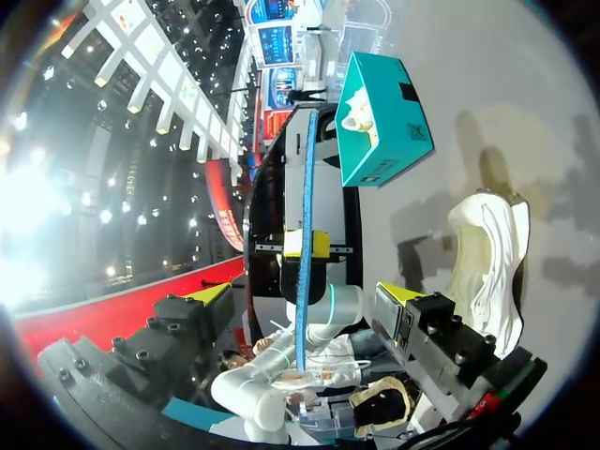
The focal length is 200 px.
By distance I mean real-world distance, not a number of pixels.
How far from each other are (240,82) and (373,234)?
8.56 metres

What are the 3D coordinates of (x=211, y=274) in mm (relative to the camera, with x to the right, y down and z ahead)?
(-3359, 2113, 6447)

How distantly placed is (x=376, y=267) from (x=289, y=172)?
2.17 metres

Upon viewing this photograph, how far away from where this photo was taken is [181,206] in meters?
5.66

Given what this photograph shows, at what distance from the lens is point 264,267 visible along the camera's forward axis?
2.69 meters

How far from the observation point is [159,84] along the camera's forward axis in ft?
12.61

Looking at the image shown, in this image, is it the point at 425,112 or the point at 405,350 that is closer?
the point at 405,350

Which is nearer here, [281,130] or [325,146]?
[325,146]

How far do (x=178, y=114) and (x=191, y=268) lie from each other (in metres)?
5.30

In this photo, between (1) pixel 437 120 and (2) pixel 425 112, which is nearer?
(1) pixel 437 120

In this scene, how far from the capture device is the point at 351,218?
271.0 cm

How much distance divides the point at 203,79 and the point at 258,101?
8.367ft

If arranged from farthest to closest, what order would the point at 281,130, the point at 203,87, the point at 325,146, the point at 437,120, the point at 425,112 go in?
1. the point at 203,87
2. the point at 281,130
3. the point at 325,146
4. the point at 425,112
5. the point at 437,120

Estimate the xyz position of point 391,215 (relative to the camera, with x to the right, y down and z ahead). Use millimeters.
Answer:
(288, -2, 616)

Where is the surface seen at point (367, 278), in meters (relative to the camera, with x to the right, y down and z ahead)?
(0.301, 0.302, 0.888)

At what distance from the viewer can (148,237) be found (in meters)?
4.38

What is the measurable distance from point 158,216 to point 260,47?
6542 mm

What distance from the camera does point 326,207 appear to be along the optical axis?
2693 mm

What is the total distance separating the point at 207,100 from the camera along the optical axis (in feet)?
20.06

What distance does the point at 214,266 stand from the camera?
21.469 feet

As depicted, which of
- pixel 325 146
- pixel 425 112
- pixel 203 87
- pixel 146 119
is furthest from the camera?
pixel 203 87

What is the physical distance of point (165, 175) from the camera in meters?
5.00

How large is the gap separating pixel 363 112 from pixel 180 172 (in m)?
6.70
